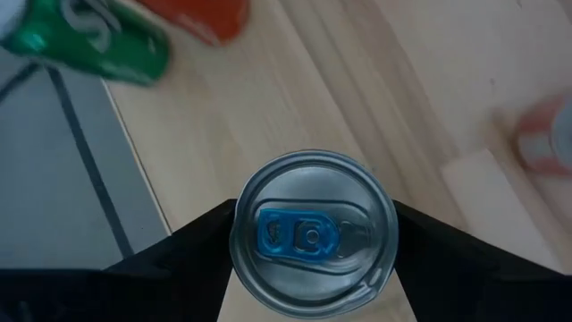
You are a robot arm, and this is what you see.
> If this photo were rotated 90 degrees clockwise, would the red can at (213, 19) be below or above the slim can at (315, 236)?
Above
> If this image were mirrored left-to-right, would the green can at (86, 35) then be to the left or right of the slim can at (315, 236)?
Right
> If the robot must leave behind whichever item appears nearer the top of the photo, which of the slim can at (315, 236) or the green can at (86, 35) does it take?
The slim can
> Does the green can at (86, 35) come after or before the image centre in a left-to-right scan?
Before
> In a coordinate system for this image where y increases upward, would the red can at (213, 19) get a higher y value than the slim can at (315, 236)?
Yes
> Which statement about distance from the camera is true: the green can at (86, 35) is nearer or the slim can at (315, 236) is nearer?
The slim can is nearer
